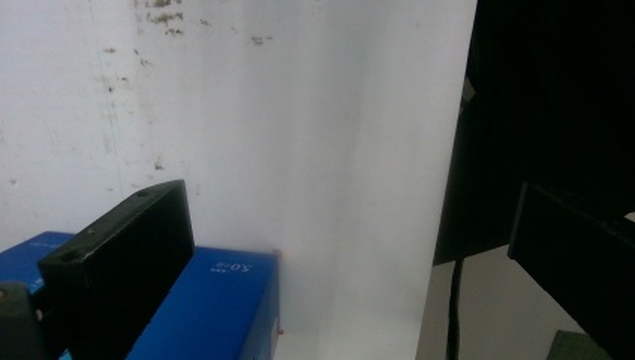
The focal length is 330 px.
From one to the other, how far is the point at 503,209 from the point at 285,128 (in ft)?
1.043

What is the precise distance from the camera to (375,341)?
1.096ft

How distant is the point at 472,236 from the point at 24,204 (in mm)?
526

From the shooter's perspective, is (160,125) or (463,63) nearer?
(463,63)

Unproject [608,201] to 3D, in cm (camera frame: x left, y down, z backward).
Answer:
(-35.4, 2.6, -39.3)

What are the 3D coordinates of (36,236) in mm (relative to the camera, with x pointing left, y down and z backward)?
(277, 55, -317)

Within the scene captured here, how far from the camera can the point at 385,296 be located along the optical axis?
1.039ft

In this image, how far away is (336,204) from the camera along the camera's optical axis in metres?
0.293

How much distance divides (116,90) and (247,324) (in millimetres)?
224

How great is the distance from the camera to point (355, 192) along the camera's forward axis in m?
0.288

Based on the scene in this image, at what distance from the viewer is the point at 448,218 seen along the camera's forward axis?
0.446 meters

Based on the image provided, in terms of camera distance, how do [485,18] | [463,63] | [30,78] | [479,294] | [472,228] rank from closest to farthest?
[463,63]
[30,78]
[485,18]
[472,228]
[479,294]

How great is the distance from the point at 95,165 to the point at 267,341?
0.743 ft

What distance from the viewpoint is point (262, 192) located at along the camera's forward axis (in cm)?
29.6

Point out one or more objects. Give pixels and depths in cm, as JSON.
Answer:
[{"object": "flat blue box", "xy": [213, 308], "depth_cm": 23.9}]

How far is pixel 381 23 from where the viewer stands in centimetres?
24.6

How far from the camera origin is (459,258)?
1.592ft

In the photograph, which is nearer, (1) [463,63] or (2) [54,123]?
(1) [463,63]
